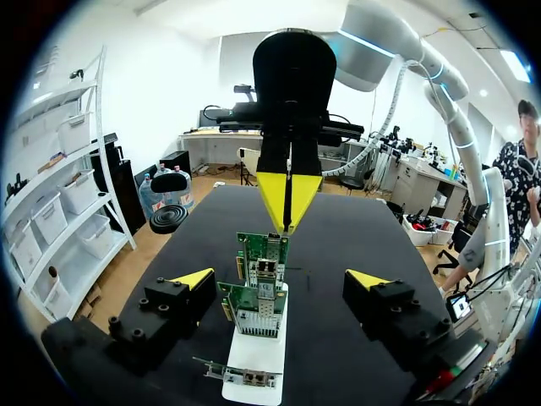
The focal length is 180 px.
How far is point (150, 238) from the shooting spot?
1.39 meters

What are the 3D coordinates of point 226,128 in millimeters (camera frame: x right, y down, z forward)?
(-51, -76, 156)

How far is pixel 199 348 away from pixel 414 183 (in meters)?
2.03

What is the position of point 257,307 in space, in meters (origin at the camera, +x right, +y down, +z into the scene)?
(-0.022, 0.102, 0.160)

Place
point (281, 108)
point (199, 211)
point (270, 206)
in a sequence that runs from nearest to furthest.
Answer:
1. point (270, 206)
2. point (281, 108)
3. point (199, 211)

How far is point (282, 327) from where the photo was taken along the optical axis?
0.23 meters

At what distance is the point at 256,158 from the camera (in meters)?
1.69

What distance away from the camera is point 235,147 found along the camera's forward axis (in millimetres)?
2985

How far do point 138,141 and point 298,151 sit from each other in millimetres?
2397

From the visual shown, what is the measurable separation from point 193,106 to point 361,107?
287.7 cm

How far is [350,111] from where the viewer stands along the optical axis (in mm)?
2467

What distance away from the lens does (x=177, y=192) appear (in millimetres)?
1682

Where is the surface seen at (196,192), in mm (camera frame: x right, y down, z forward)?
(-1130, -199, 2259)

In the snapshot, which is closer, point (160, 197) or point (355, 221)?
point (355, 221)

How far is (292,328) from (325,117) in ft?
0.97

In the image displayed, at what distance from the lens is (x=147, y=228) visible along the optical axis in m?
1.50

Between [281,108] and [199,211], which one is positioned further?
[199,211]

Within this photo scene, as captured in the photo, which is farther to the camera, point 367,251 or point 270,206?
point 367,251

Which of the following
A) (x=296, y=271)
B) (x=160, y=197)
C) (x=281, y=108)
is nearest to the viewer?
(x=281, y=108)

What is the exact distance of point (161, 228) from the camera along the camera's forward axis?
1004mm

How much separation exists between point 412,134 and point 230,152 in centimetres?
338.4

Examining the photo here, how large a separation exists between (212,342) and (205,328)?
0.03 metres

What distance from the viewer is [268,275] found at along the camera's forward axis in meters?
0.14
